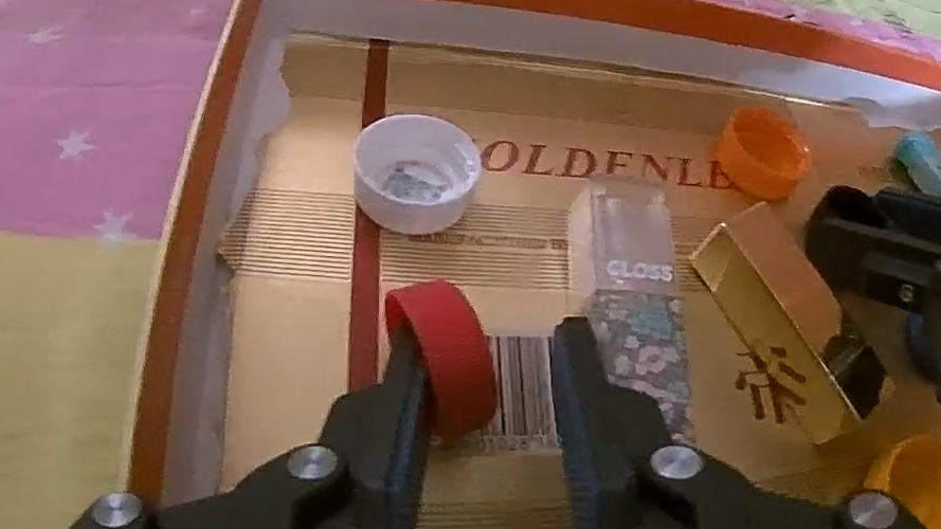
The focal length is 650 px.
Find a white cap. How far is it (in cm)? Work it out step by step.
Location: (417, 172)
Edges: (354, 174), (482, 174)
Size in pixels = 482 - 354 = 128 px
Actual size ≈ 3.0 cm
Depth = focal length × actual size / size in pixels = 650 × 3.0 / 128 = 15.2 cm
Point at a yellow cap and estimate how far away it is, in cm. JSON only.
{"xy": [920, 485], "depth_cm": 12.8}
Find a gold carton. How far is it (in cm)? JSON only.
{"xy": [788, 321], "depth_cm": 13.7}
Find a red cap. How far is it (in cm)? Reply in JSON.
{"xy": [444, 363], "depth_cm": 10.4}
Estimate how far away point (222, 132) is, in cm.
13.8
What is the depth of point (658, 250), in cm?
13.5
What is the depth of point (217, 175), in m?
0.13
